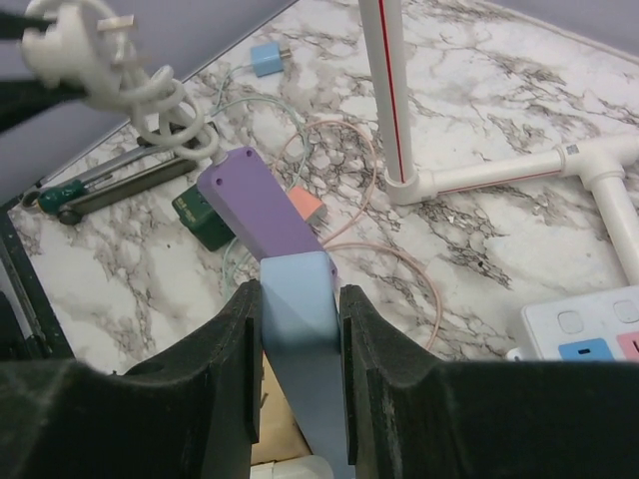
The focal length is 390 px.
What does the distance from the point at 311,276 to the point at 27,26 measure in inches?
6.82

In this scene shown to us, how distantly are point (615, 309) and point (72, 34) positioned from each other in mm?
367

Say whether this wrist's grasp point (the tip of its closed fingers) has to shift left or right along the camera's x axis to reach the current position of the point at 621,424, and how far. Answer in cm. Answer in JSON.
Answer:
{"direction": "right", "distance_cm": 2.9}

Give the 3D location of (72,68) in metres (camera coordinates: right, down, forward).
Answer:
(-0.111, -0.077, 0.172)

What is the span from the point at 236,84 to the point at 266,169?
322 mm

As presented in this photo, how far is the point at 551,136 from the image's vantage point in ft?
1.437

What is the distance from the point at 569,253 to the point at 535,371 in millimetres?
405

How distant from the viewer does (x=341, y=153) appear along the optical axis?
19.15 inches

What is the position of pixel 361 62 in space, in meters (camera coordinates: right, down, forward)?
(0.057, -0.256, 0.557)

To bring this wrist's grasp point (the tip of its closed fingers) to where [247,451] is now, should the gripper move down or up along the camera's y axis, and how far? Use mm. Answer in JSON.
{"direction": "down", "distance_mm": 39}

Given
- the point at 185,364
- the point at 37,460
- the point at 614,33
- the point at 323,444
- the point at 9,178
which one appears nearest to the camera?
the point at 37,460

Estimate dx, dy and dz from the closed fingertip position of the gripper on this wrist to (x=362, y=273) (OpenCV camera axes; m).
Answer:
(0.048, 0.014, 0.258)

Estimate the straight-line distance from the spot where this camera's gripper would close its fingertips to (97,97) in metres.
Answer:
0.140

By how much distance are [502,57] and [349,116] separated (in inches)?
8.45

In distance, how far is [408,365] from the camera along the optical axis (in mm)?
73

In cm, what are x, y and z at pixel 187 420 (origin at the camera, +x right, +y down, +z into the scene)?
(-2.2, 2.9, 6.3)

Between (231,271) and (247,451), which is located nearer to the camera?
(247,451)

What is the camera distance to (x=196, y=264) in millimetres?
453

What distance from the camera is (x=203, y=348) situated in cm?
8.5

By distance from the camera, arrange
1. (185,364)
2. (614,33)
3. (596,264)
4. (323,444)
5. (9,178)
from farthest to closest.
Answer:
(9,178), (614,33), (596,264), (323,444), (185,364)

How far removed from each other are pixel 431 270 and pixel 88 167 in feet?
1.658

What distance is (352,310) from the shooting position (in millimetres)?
113

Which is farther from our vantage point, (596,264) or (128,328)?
(128,328)

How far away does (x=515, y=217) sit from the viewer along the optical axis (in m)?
0.402

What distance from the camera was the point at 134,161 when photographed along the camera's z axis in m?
0.554

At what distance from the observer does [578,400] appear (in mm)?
31

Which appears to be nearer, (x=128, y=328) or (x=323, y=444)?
(x=323, y=444)
